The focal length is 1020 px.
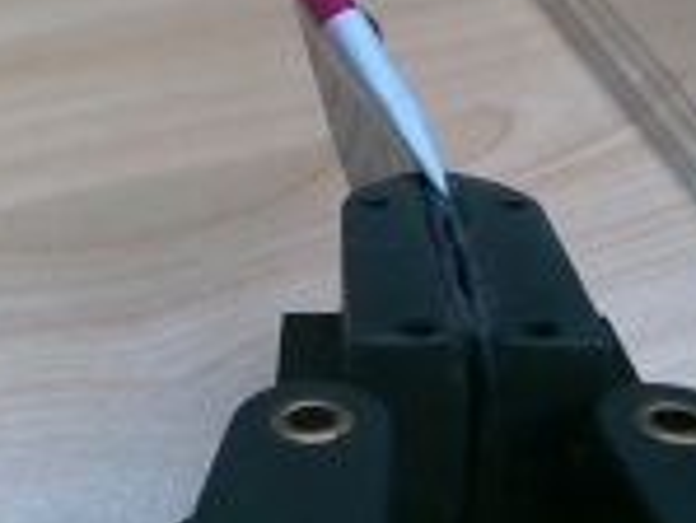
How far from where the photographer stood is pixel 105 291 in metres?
0.193

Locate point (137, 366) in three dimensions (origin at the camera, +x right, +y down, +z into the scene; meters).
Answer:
(-0.038, 0.019, 0.185)

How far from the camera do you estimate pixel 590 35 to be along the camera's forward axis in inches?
9.60

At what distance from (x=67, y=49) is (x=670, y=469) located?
0.636ft

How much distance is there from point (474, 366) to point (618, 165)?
0.157 meters

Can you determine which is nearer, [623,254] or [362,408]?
[362,408]

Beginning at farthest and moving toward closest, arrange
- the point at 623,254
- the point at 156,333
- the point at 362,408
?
1. the point at 623,254
2. the point at 156,333
3. the point at 362,408

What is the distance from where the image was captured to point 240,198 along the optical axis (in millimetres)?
211

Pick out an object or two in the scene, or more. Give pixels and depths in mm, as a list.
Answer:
- small white packet [348, 53]: 146 mm

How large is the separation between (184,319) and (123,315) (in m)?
0.011

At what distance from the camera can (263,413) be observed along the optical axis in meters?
0.074

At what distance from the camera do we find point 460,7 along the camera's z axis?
0.257 metres

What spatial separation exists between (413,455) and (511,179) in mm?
148

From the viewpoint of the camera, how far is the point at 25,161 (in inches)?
8.24

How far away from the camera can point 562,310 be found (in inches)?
3.39

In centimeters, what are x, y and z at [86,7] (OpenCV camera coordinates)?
(-6.3, -6.1, 24.0)

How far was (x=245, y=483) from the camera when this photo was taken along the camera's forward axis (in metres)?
0.067
